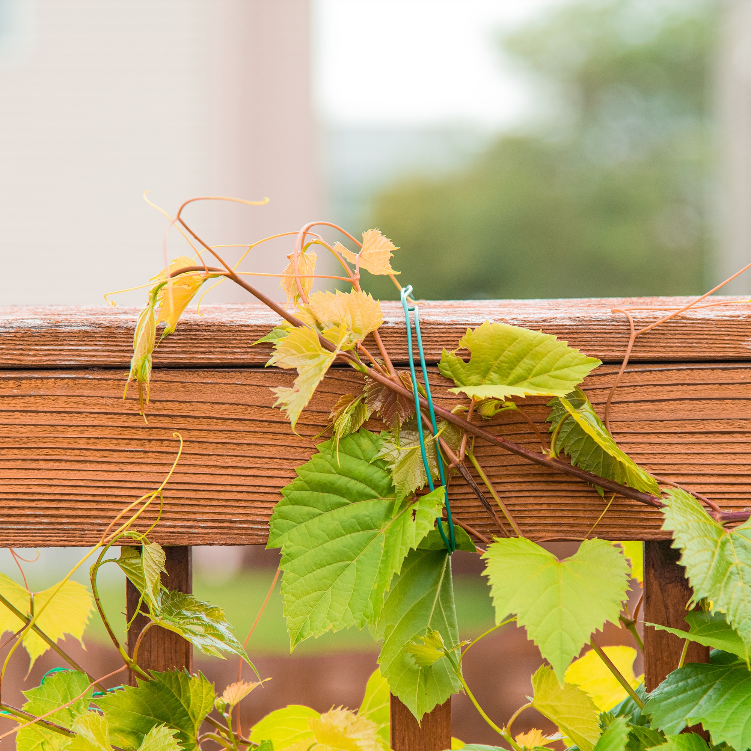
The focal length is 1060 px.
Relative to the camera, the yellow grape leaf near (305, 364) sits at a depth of 50.8 centimeters.
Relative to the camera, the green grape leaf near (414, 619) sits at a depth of 54.4 centimeters.
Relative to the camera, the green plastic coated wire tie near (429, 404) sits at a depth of 53.0 centimeters.
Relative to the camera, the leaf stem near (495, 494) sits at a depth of 54.6 centimeters.
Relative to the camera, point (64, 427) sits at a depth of 54.9 centimeters.
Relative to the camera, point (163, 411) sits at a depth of 54.9 centimeters.
